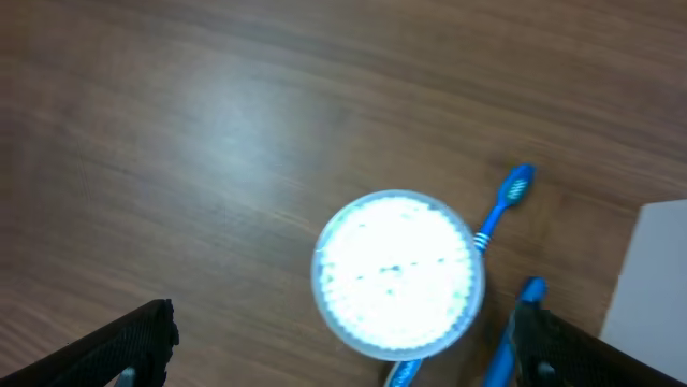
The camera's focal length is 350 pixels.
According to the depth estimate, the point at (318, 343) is 24.2 cm from the camera.
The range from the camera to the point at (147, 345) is 8.3 cm.
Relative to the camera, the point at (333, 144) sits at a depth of 25.7 cm.
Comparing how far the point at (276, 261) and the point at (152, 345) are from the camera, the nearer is the point at (152, 345).
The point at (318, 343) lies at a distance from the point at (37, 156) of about 25.8 cm.
